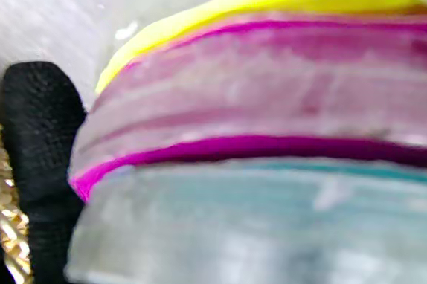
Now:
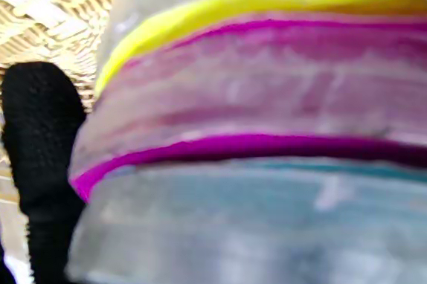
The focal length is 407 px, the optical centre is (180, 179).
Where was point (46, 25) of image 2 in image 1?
out of view
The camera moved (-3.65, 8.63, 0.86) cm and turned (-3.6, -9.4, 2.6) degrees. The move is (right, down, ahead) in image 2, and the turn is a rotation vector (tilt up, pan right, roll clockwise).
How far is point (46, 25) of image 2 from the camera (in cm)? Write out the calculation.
Same point in image 1: out of view, so can't triangulate
Depth by eye ≈ 24.6 cm
